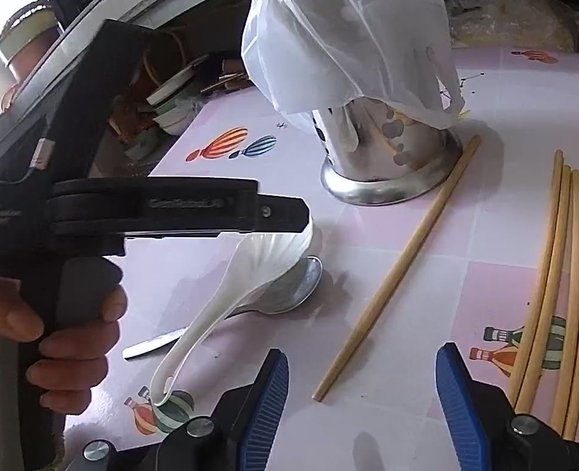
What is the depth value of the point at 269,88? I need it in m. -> about 0.231 metres
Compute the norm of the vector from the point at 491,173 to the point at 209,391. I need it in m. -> about 0.244 metres
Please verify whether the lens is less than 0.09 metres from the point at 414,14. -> no
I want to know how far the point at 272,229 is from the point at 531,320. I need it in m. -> about 0.138 metres
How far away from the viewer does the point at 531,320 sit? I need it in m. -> about 0.151 metres
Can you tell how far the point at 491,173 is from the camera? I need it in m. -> about 0.239 metres
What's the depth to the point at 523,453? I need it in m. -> about 0.057 metres
